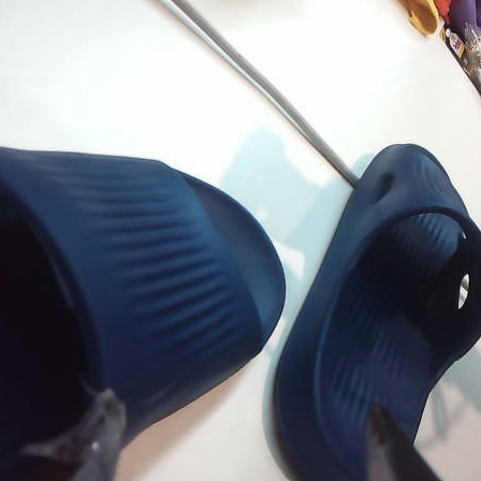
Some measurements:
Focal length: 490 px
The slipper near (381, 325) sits 21.9 cm from the gripper's fingertips.
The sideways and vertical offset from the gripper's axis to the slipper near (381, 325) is 6.5 cm right and 12.2 cm down.
